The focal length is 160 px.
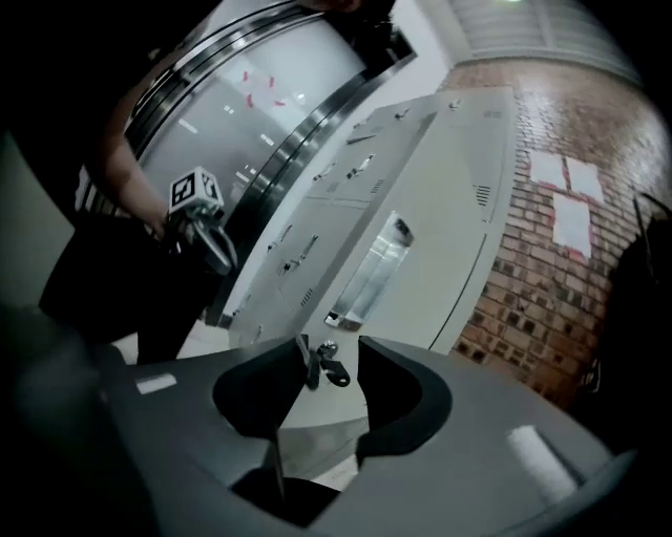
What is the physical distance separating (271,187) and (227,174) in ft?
0.996

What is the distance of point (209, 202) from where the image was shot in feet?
0.774

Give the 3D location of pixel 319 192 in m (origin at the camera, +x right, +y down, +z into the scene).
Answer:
(-0.096, -0.418, 0.842)

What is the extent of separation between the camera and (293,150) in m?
0.931

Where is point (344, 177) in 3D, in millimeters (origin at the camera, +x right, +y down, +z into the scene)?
(41, -450, 741)

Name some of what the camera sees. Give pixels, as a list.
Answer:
- recessed handle (368, 273)
- brick wall (546, 273)

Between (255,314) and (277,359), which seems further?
(255,314)

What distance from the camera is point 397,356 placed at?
66 millimetres

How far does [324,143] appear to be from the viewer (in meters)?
0.952

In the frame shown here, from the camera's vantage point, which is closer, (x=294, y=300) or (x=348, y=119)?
(x=294, y=300)

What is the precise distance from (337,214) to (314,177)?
0.501 meters

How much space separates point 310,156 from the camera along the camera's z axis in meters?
0.942

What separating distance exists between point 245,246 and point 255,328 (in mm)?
501

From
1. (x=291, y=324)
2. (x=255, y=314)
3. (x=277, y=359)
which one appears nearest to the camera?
(x=277, y=359)

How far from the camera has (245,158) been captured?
2.697 ft

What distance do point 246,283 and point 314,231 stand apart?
0.578 meters

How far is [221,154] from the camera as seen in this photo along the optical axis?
2.421ft

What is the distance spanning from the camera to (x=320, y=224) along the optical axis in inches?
27.17
